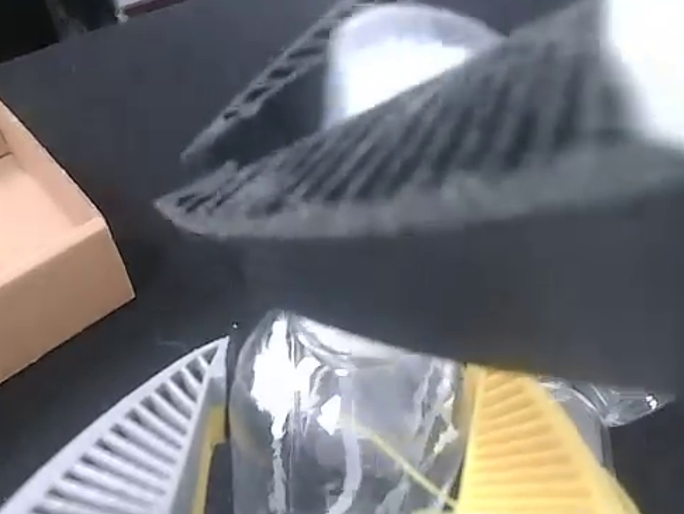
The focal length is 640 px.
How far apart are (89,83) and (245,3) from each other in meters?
0.155

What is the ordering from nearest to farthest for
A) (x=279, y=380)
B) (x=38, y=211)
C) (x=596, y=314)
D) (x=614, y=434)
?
1. (x=596, y=314)
2. (x=279, y=380)
3. (x=614, y=434)
4. (x=38, y=211)

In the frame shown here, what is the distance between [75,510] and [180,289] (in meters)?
0.260

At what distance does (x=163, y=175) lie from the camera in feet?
1.289

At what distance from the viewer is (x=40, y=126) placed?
0.432m

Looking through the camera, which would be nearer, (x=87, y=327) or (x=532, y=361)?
(x=532, y=361)

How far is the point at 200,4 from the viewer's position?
53.6cm

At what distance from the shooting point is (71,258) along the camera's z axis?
0.941 feet

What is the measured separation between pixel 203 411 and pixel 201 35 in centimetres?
45.7

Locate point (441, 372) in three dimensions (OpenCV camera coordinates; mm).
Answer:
(16, 19, 107)

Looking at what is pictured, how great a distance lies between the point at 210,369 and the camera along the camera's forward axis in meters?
0.111

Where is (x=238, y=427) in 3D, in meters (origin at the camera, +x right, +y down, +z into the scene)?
(-0.018, 0.030, 0.112)

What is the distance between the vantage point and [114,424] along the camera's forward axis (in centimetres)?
9.3

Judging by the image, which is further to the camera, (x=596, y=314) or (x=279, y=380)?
(x=279, y=380)

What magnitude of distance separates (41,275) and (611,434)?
0.839 feet

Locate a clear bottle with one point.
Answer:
[330,385]

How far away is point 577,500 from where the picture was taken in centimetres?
8.3

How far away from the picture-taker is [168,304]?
32.5 centimetres
